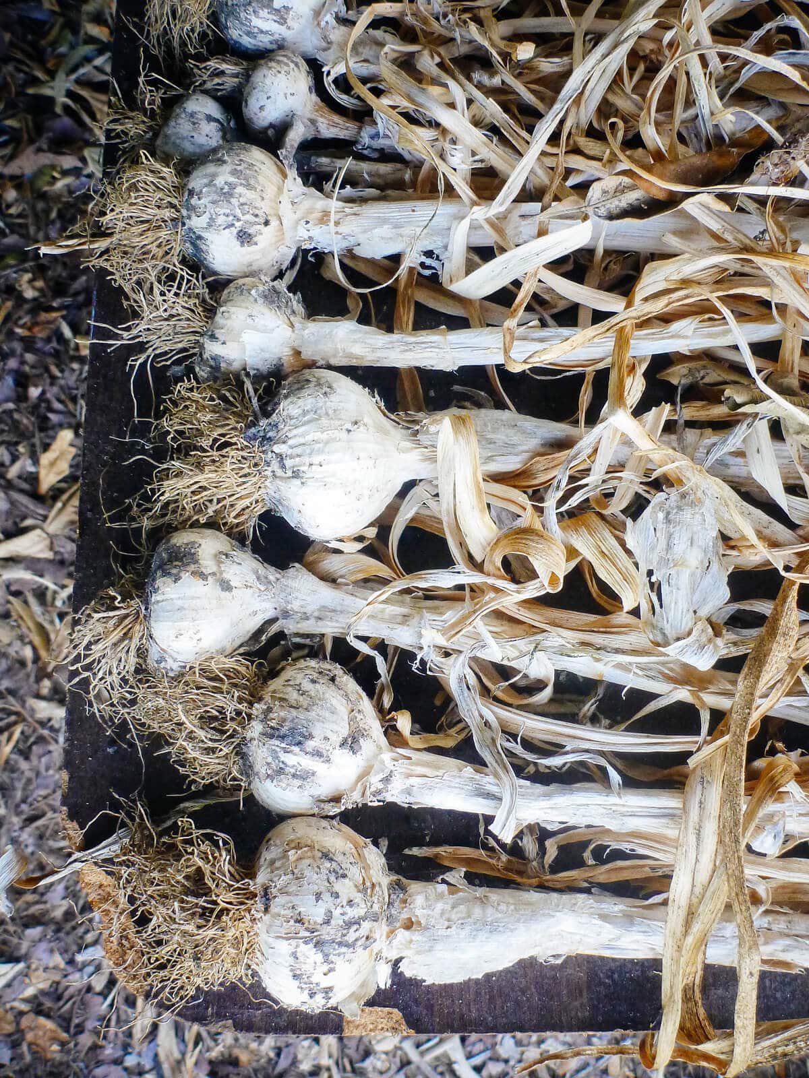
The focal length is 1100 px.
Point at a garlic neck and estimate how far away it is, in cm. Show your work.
Location: (532, 797)
Opposite edges: (370, 777), (679, 818)
Size in the image = sqrt((679 - 370)^2 + (818 - 777)^2) = 312 px
True size: about 9.6 cm
Distance = focal length * true size / size in the image = 1100 * 9.6 / 312 = 33.8 cm
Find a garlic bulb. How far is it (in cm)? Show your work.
Location: (321, 440)
Opposite edges: (166, 431), (787, 457)
Size in the image = sqrt((787 - 166)^2 + (457 - 431)^2) = 622 px
True size: about 18.1 cm
Distance = focal length * true size / size in the image = 1100 * 18.1 / 622 = 32.0 cm
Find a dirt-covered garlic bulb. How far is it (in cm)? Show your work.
Location: (348, 342)
Opposite edges: (205, 337), (774, 337)
Size in the image = 774 - 205 = 569 px
True size: about 16.9 cm
Distance = focal length * true size / size in the image = 1100 * 16.9 / 569 = 32.7 cm
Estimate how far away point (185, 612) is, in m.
0.314
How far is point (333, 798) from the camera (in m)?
0.330
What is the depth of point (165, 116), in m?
0.349
